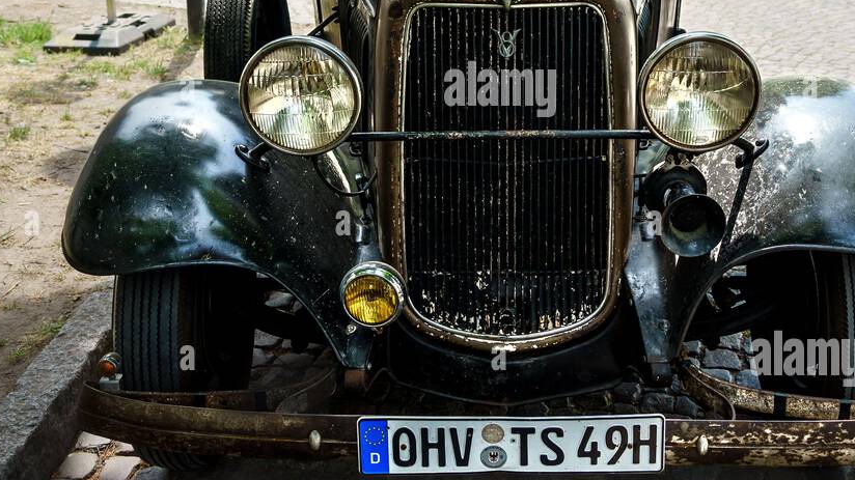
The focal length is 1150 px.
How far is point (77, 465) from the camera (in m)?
3.516
